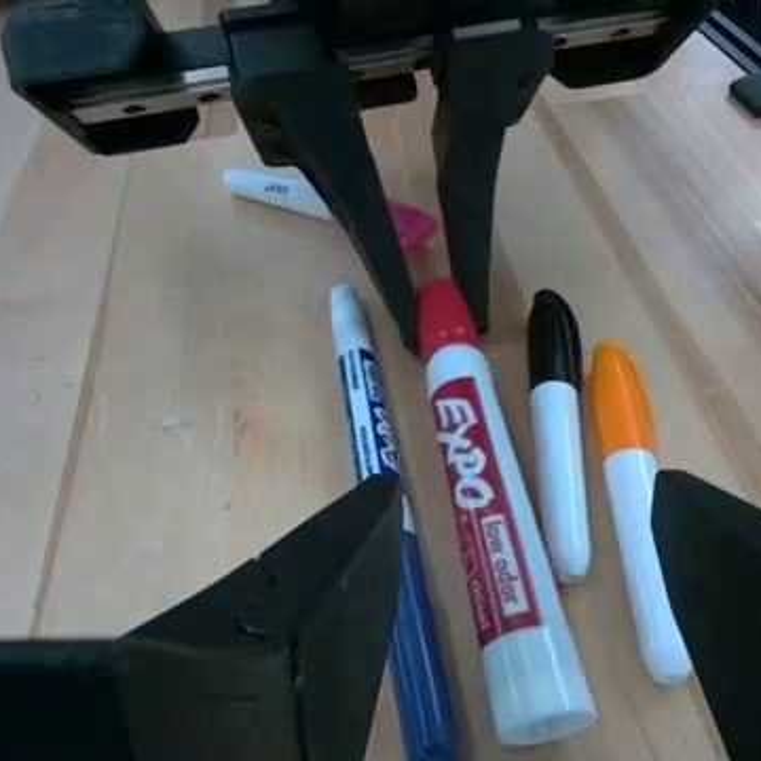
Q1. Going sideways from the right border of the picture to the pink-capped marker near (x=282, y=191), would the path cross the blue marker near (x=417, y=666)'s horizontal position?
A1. Yes.

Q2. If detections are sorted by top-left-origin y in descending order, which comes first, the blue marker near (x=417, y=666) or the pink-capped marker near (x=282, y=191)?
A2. The blue marker.

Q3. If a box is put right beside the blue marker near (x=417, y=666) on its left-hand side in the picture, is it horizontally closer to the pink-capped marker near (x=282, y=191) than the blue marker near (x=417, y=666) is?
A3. Yes.

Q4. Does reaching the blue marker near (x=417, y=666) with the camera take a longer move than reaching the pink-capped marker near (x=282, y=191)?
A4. No.

